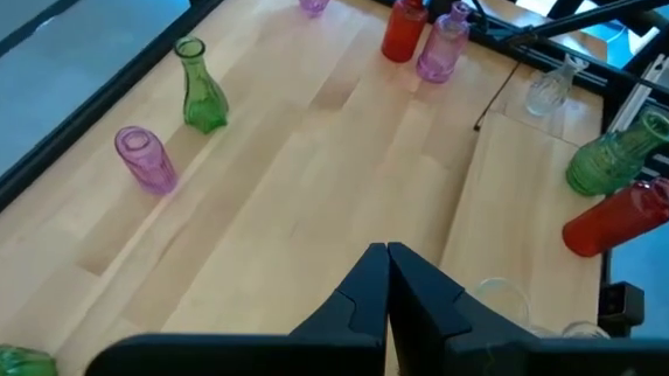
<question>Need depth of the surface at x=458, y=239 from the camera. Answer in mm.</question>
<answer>Around 464 millimeters.</answer>
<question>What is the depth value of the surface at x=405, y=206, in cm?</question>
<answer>53.0 centimeters.</answer>
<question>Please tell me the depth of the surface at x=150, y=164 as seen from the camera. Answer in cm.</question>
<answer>It's roughly 44.3 centimeters from the lens.</answer>
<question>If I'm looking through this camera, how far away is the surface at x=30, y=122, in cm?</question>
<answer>The depth is 147.5 centimeters.</answer>
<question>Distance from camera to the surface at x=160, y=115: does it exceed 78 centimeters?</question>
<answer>No</answer>
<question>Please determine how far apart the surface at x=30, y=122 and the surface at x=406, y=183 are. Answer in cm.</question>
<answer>About 158.7 centimeters apart.</answer>
